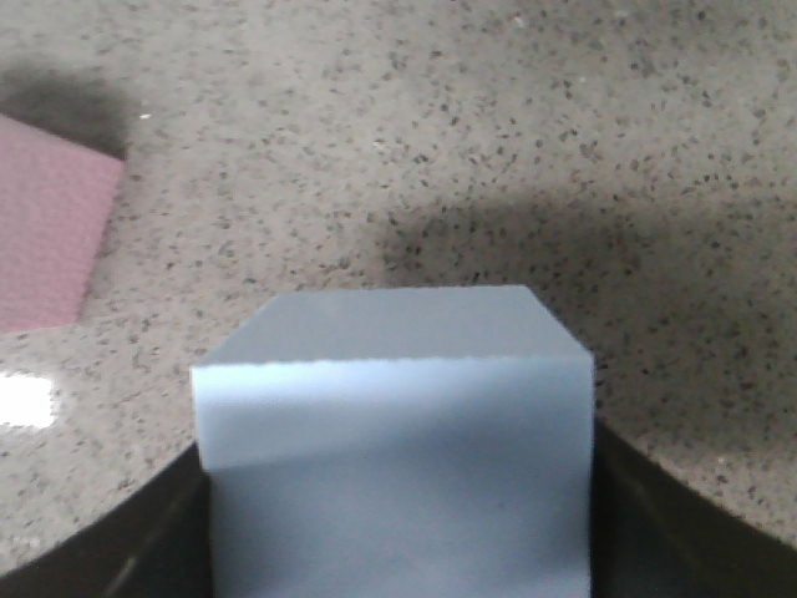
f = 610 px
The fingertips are 0.07 m off the countertop.
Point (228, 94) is 0.00 m above the countertop.
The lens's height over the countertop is 0.19 m.
